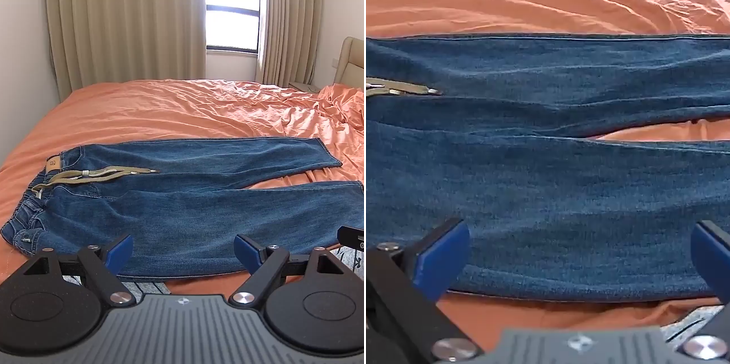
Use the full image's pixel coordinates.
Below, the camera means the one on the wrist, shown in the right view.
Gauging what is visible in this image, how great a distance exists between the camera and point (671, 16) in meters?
0.644

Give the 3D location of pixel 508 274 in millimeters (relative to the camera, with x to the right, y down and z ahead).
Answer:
(-35, 81, 369)

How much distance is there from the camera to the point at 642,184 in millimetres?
426

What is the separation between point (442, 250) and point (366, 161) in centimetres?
38.6

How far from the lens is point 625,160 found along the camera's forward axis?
44.1cm

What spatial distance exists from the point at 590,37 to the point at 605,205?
1.053 feet

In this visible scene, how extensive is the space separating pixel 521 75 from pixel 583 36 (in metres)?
0.131

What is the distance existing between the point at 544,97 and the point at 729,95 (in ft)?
0.794

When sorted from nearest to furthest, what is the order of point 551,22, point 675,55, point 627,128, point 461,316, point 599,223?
point 461,316
point 599,223
point 627,128
point 675,55
point 551,22

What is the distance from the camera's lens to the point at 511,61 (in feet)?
1.999

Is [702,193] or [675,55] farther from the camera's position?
[675,55]

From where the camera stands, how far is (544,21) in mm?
679

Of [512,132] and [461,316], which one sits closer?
[461,316]

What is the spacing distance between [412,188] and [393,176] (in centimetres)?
2.7

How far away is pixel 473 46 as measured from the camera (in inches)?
24.66

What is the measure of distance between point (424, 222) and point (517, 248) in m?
0.100

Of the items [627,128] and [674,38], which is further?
[674,38]

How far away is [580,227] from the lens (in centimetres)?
40.1

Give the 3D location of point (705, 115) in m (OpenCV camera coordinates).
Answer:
(0.191, -0.078, 0.487)

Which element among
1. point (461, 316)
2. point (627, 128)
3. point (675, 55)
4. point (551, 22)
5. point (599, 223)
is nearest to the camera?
point (461, 316)

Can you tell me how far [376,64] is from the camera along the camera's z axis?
0.608 meters

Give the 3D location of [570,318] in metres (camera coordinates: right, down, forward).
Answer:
(0.017, 0.113, 0.340)

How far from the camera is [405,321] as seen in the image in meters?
0.069
